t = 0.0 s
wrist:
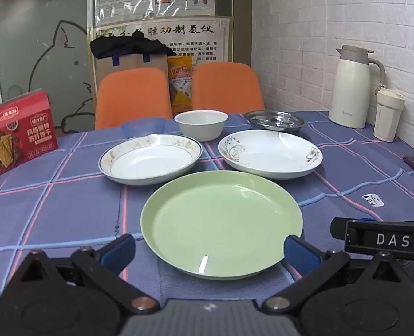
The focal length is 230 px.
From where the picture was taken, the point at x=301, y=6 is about 0.82 m away.
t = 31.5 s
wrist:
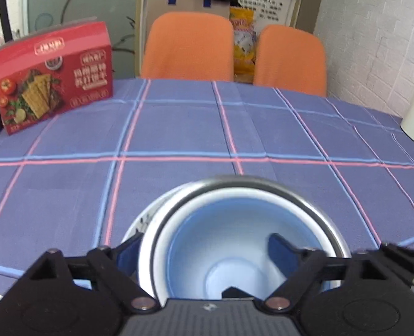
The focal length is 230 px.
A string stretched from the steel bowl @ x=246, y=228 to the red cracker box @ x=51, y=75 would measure 0.39 m.
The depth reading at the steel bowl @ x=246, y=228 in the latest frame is 0.15 m.
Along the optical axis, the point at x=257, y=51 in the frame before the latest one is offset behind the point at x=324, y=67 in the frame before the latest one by 0.56 m.
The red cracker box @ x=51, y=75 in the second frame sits 0.30 m from the camera.
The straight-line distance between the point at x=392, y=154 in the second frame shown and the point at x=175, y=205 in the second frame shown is 0.50 m.
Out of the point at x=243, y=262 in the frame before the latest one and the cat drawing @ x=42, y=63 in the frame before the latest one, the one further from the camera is the cat drawing @ x=42, y=63 in the frame before the latest one.
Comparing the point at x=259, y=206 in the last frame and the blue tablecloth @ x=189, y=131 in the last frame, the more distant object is the blue tablecloth @ x=189, y=131 in the last frame.
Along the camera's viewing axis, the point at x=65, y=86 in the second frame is 0.33 m out.
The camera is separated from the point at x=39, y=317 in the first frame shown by 0.04 m.
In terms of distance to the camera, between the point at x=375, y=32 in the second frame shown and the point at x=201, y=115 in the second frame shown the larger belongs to the point at x=375, y=32 in the second frame shown.
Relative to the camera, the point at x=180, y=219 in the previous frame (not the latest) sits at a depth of 0.27 m.
